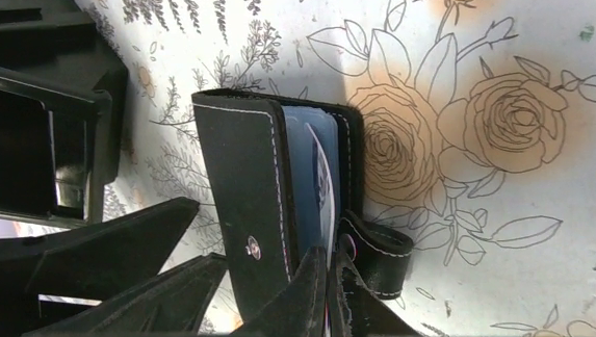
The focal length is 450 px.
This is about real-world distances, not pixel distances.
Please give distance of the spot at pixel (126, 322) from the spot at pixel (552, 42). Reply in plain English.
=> The Euclidean distance from the spot at pixel (126, 322) to the spot at pixel (552, 42) measures 186 mm.
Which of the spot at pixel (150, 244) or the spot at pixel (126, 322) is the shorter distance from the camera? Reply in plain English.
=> Of the spot at pixel (150, 244) and the spot at pixel (126, 322), the camera is closer to the spot at pixel (126, 322).
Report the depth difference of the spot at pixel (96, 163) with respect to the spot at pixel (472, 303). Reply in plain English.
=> Subtracting the depth of the spot at pixel (472, 303) from that of the spot at pixel (96, 163) gives 119 mm.
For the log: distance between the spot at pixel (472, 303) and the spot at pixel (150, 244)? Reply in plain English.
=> The 3D distance between the spot at pixel (472, 303) and the spot at pixel (150, 244) comes to 174 mm.
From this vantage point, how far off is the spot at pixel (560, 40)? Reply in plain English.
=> The spot at pixel (560, 40) lies at roughly 99 mm from the camera.
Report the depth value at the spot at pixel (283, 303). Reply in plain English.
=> The spot at pixel (283, 303) lies at roughly 92 mm from the camera.
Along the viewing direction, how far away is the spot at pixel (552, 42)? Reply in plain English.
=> From where the picture was taken, the spot at pixel (552, 42) is about 100 mm away.
